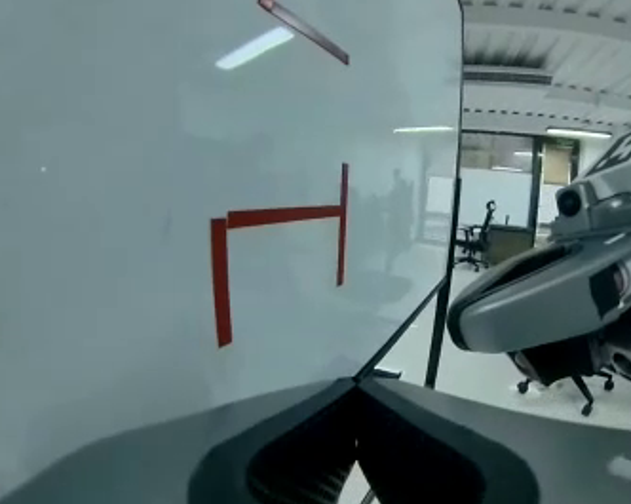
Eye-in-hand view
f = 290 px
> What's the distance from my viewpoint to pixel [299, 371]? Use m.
0.254 m.
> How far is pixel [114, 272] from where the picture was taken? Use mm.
121 mm.
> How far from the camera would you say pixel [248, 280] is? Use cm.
19.1 cm.
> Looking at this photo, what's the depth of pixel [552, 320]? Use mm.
98 mm.
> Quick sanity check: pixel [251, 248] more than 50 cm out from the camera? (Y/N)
N.
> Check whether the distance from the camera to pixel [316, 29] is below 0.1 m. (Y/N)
N.
